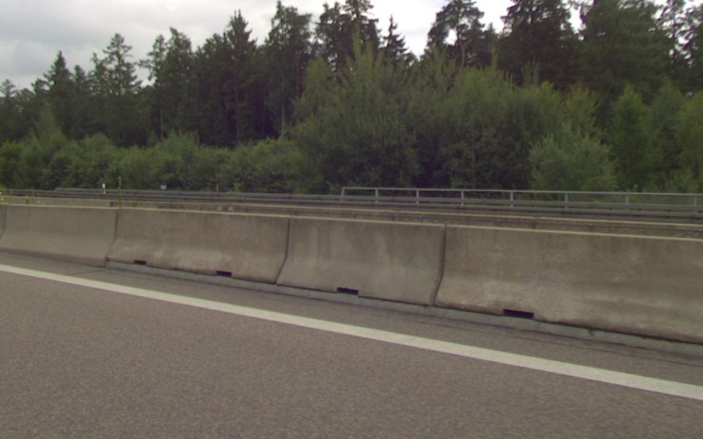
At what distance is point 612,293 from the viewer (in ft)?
8.03

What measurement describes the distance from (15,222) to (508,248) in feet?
38.9

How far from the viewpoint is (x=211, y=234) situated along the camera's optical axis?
368 inches

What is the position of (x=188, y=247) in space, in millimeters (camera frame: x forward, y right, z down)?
(9592, -2187, 352)

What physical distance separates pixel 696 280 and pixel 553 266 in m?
0.45

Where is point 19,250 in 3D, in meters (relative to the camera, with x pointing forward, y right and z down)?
(12.17, -5.75, 0.52)

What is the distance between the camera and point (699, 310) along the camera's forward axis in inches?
90.4

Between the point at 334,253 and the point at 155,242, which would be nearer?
the point at 334,253

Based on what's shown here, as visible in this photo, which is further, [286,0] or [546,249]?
[286,0]

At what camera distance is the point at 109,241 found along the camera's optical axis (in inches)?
421

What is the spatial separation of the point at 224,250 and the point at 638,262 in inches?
285

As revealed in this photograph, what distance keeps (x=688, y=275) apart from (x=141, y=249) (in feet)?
29.0

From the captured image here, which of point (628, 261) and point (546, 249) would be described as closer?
point (628, 261)

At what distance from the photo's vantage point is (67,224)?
11418 millimetres

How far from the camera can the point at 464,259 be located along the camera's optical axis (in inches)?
108

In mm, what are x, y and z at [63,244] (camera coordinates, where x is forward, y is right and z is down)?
(11422, -4653, 393)

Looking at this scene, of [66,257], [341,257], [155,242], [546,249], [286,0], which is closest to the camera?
[546,249]

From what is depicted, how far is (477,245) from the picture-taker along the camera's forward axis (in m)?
2.72

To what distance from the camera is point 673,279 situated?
2.32m

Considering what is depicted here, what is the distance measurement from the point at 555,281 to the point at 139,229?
8.58 m

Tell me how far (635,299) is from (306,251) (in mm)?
6103

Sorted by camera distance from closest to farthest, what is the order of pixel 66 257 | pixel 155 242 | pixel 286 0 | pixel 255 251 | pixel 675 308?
1. pixel 675 308
2. pixel 286 0
3. pixel 255 251
4. pixel 155 242
5. pixel 66 257

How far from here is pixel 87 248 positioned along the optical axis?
35.9 ft
